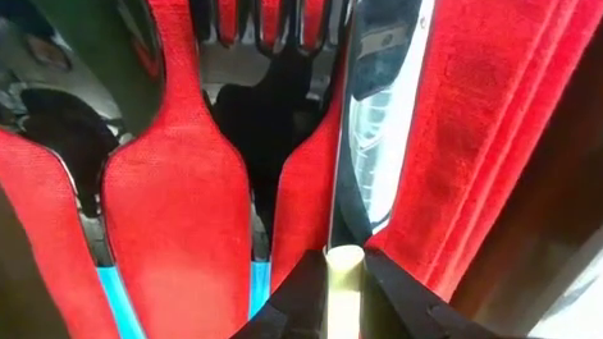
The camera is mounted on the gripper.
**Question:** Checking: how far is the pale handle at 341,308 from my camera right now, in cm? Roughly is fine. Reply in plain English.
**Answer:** The camera sees the pale handle at 341,308 at a depth of 10 centimeters.

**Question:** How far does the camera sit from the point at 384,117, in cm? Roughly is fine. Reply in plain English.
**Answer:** The point at 384,117 has a depth from the camera of 8 centimeters.

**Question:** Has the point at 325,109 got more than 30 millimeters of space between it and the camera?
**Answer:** Yes.

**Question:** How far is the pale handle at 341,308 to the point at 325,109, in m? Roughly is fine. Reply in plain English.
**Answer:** A straight line from the pale handle at 341,308 to the point at 325,109 would be 0.05 meters long.

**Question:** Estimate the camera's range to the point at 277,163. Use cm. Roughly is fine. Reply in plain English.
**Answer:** The camera sees the point at 277,163 at a depth of 9 centimeters.

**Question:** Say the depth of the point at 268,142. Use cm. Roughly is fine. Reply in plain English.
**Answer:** The distance between the lens and the point at 268,142 is 9 centimeters.

